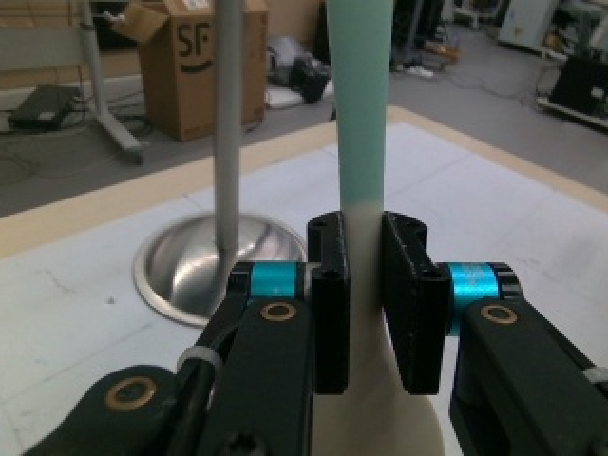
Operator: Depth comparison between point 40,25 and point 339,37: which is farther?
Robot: It's point 40,25.
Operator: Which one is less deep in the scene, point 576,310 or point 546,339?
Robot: Point 546,339 is nearer.
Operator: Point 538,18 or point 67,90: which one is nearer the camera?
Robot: Point 67,90 sits closer.
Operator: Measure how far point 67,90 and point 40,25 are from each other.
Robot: Straight line: 558 mm.
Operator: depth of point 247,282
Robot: It's about 83 mm away.
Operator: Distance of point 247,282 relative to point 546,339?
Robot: It's about 53 mm.
